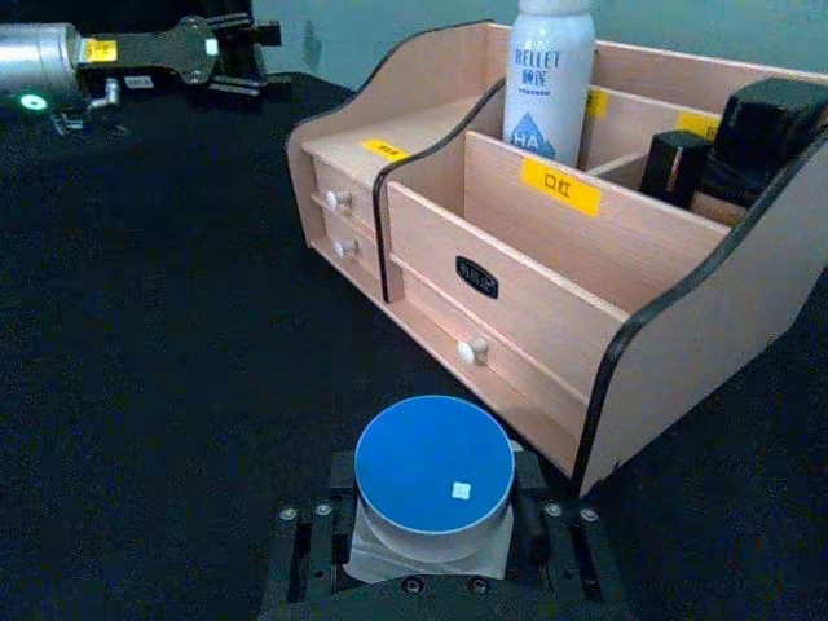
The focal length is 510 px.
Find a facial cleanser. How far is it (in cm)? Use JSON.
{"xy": [550, 79], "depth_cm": 25.7}
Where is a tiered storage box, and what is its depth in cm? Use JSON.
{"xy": [518, 259], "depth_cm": 21.2}
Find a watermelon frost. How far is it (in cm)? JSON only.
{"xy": [435, 466], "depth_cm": 14.6}
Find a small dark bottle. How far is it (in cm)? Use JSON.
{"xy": [776, 122], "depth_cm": 18.3}
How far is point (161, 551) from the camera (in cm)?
21.3
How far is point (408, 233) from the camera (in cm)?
28.2
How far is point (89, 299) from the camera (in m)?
0.36
